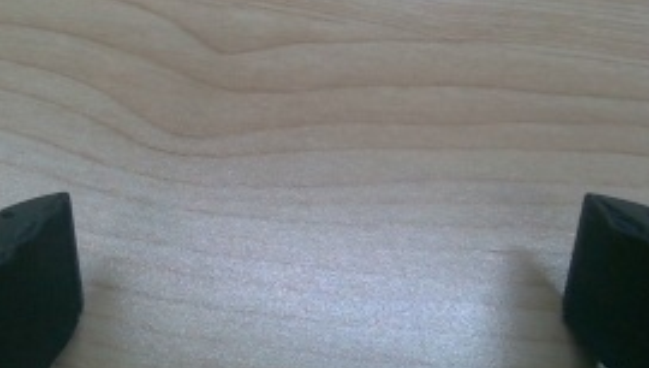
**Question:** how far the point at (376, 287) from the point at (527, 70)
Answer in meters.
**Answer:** 0.066

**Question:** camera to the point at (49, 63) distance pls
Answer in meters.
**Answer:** 0.120

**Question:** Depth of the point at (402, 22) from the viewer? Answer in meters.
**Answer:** 0.133

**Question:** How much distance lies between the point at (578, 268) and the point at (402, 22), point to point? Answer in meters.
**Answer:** 0.074

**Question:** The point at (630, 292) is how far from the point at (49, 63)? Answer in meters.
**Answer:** 0.125

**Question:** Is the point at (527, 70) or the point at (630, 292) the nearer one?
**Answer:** point at (630, 292)

